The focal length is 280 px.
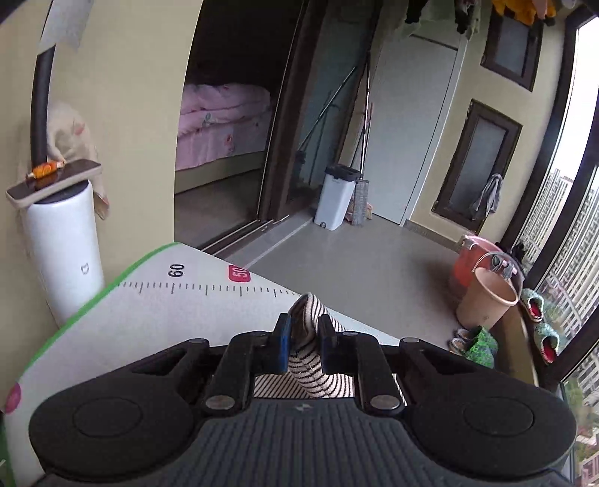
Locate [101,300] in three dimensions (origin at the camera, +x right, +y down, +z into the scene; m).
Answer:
(-0.282, 0.064, 0.313)

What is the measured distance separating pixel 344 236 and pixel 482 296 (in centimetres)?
93.8

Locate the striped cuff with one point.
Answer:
(305,337)

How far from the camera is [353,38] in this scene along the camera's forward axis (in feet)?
5.124

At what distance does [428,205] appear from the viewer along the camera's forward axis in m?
2.019

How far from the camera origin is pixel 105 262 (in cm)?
55.8

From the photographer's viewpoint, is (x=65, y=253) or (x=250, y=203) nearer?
(x=65, y=253)

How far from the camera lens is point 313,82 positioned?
119.3cm

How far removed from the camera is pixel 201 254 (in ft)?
1.491

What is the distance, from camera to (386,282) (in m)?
1.465

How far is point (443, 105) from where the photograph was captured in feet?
5.305

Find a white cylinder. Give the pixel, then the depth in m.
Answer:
(63, 247), 0.250 m

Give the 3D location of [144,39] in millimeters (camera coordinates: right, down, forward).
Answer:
(-331, -449, 379)

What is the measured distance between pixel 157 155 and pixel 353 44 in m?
1.783

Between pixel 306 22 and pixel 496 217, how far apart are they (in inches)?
73.41

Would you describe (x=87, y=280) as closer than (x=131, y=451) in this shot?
No

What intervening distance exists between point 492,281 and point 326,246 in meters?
0.977

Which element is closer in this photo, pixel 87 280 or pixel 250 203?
pixel 87 280

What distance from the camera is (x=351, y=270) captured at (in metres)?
1.485
